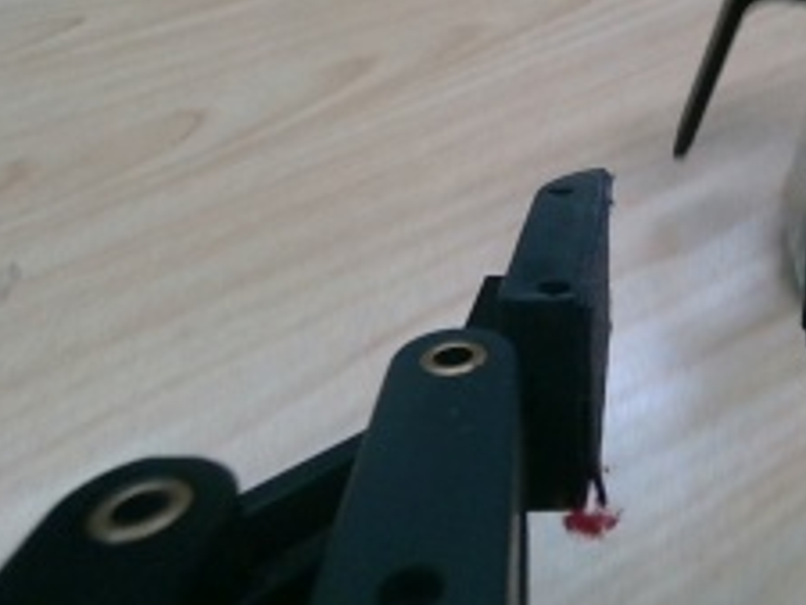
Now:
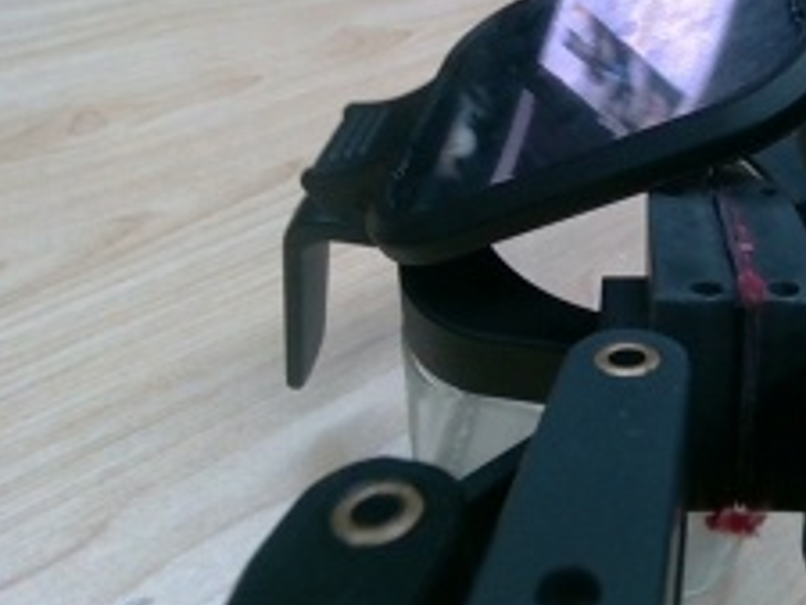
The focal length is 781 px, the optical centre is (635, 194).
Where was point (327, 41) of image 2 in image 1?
out of view
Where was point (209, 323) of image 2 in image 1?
[558, 116]
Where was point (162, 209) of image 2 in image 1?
[490, 22]
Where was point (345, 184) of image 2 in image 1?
out of view
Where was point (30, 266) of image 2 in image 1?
[396, 62]
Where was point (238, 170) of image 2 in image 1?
out of view
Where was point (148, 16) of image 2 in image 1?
out of view
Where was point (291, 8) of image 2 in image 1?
out of view
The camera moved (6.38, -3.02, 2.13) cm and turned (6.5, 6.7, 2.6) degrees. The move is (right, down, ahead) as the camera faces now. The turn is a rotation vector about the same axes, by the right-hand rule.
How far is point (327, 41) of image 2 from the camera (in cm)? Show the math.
Same point in image 1: out of view, so can't triangulate
Estimated depth ≈ 32.5 cm
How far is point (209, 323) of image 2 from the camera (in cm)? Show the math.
Same point in image 1: (558, 116)
Lens distortion: small
With the camera's turn undone = (558, 116) rotated by (-6.5, -6.7, -2.6) degrees = (463, 210)
Disparity in x = 463 - 209 = 254 px
Pixels from centre = 463 - 635 = -172 px
Depth = (focal length * move right - pixels from centre * move ahead) / disparity = (781 * 6.38 - (-172) * 2.13) / 254 = (4982.78 - (-366.36)) / 254 = 5349.14 / 254 = 21.1 cm
